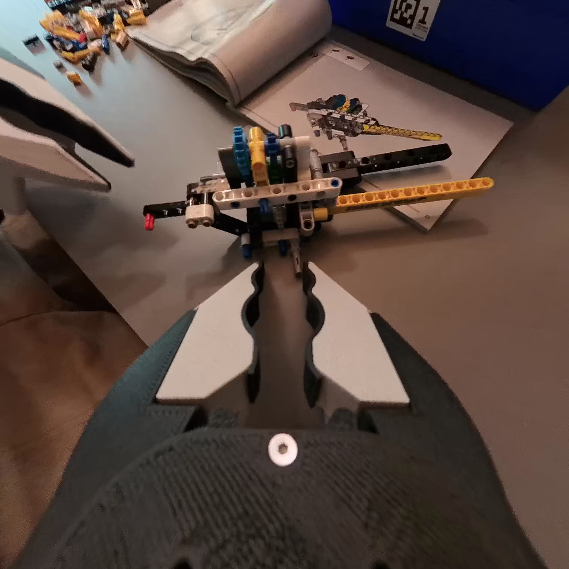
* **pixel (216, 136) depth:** 20.1cm
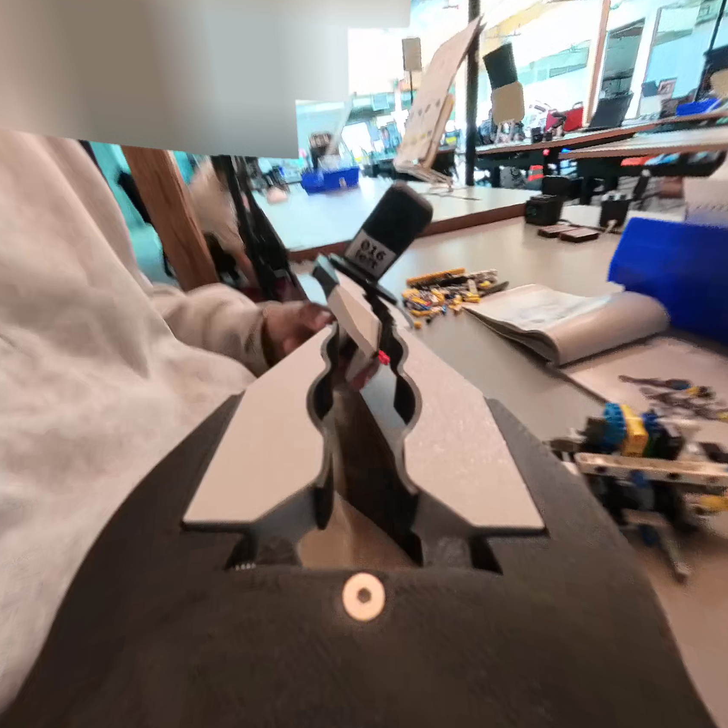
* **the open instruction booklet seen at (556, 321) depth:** 34.4cm
